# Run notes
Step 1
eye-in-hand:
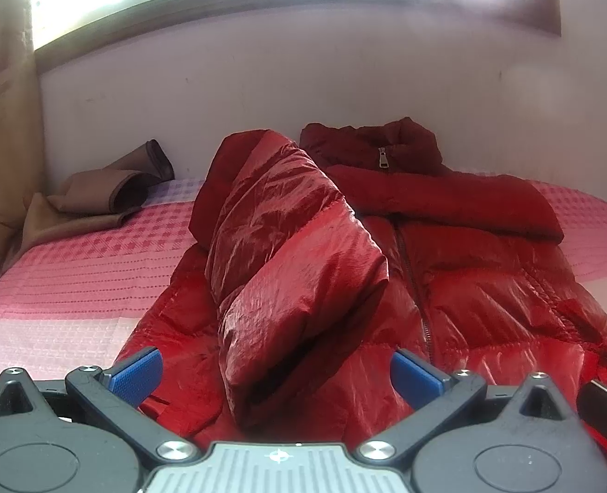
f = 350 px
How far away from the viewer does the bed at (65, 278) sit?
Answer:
41.9 cm
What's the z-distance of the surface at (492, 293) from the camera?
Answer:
28.4 cm
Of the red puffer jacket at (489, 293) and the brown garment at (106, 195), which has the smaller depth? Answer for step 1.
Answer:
the red puffer jacket
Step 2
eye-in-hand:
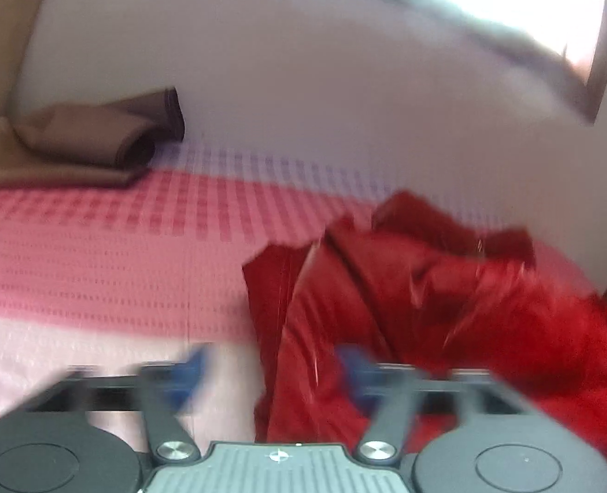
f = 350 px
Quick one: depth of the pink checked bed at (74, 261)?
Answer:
25.2 cm
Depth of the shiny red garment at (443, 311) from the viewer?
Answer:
23.2 cm
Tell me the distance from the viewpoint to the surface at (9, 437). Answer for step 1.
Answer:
4.3 cm
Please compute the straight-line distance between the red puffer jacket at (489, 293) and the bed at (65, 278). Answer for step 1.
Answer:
54.0 cm
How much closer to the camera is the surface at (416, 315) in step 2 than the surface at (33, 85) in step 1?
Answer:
40.0 cm
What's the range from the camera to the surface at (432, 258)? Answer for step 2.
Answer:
26.0 cm
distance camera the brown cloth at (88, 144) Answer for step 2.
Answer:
35.7 cm
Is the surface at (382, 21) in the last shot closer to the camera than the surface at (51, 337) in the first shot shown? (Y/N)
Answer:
N
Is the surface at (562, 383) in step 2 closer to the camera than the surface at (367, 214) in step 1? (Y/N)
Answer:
Y
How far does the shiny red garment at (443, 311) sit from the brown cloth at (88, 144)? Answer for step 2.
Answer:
42.7 cm
